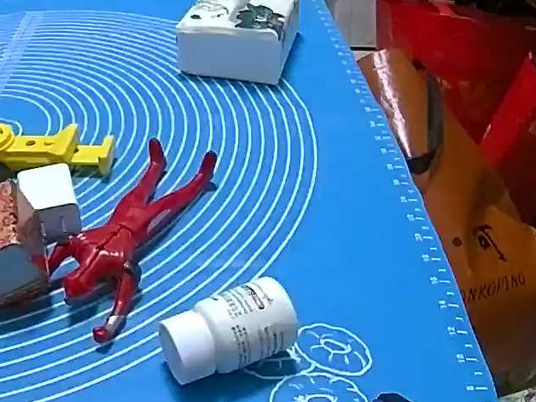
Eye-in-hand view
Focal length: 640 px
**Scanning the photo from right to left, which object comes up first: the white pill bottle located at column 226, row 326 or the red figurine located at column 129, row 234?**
The white pill bottle

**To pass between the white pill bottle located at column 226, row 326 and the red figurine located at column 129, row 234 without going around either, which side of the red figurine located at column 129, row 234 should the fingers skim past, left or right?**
Right

